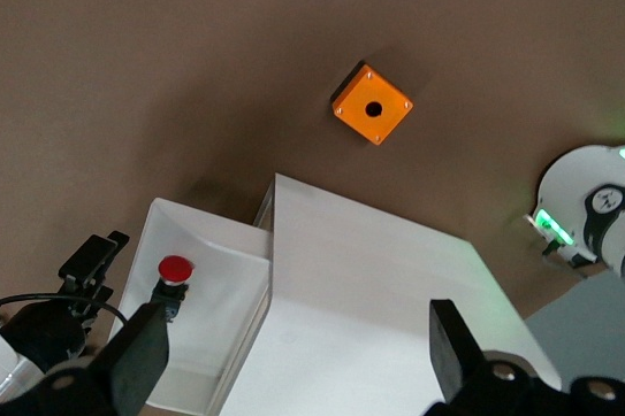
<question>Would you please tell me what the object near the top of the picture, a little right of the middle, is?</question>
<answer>It is an orange and black box-shaped part with a round dark hole in its orange face and small screws at the corners.</answer>
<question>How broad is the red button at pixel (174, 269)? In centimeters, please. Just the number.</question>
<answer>4.1</answer>
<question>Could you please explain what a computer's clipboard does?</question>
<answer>The clipboard temporarily holds something you have copied or cut so that you can paste it elsewhere.</answer>
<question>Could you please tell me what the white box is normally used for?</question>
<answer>A box like this is normally used for storing or carrying things.</answer>
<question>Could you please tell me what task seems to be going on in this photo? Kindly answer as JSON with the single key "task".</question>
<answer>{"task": "A robot seems to be handling parts on a brown surface, possibly taking something out of an open white box or putting something into it."}</answer>
